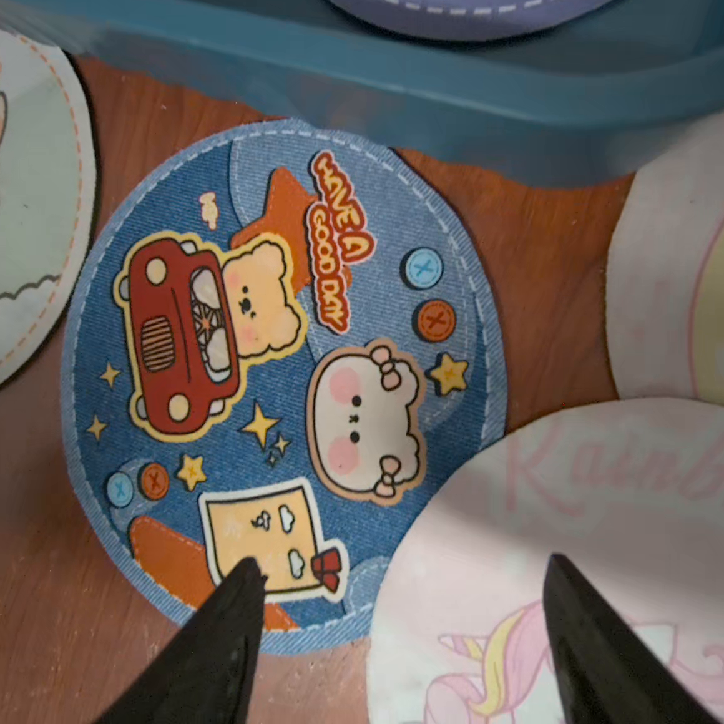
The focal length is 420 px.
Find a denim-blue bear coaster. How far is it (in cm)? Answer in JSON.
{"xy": [286, 358], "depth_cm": 15.2}
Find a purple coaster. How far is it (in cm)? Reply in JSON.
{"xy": [440, 7], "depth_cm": 13.4}
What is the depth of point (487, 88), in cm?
7.3
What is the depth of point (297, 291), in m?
0.15
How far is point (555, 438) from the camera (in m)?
0.13
